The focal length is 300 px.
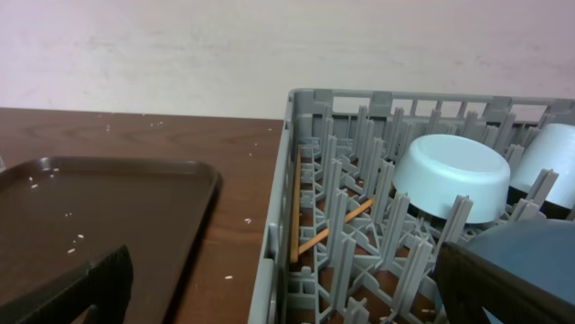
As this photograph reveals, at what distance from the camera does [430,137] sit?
13.42 inches

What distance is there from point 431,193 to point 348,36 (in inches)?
13.59

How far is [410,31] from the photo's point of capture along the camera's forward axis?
514 millimetres

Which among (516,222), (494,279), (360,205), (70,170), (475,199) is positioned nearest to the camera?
(494,279)

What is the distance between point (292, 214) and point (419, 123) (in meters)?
0.288

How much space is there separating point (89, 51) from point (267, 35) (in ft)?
1.175

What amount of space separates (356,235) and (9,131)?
65.3 cm

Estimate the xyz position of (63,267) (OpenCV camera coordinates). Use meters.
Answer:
(-0.220, 0.104, 0.287)

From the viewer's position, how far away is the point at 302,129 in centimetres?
49.8

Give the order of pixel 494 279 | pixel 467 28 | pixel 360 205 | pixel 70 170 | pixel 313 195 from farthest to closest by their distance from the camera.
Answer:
pixel 467 28 > pixel 70 170 > pixel 313 195 > pixel 360 205 > pixel 494 279

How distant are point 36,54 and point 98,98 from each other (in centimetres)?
13.6

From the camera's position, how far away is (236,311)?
259 mm

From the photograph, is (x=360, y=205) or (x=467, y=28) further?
(x=467, y=28)

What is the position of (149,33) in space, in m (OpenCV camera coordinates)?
(-0.259, -0.241, 0.550)

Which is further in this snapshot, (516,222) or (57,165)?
(57,165)

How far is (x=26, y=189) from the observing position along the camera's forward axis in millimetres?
391

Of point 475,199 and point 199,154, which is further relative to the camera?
point 199,154

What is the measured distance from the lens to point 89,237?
0.323m

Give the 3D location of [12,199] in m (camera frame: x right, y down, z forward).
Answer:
(-0.350, 0.048, 0.372)

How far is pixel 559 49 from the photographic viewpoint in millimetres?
510

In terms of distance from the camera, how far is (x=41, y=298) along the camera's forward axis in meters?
0.063

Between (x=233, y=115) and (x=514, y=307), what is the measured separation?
0.595 meters

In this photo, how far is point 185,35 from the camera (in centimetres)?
54.7
